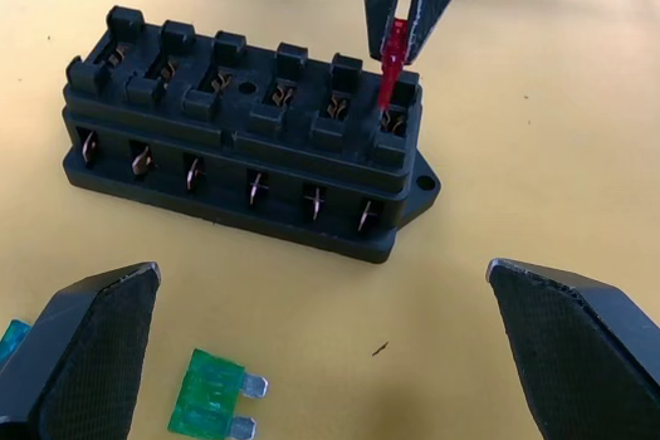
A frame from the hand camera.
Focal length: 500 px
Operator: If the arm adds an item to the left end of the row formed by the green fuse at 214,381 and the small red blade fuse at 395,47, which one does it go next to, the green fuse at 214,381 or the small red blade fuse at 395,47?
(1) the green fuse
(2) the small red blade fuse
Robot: 1
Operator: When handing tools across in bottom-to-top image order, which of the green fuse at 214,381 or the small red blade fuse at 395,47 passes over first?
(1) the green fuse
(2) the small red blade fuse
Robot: 1
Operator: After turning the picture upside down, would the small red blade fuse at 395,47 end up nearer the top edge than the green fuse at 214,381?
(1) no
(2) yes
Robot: 1
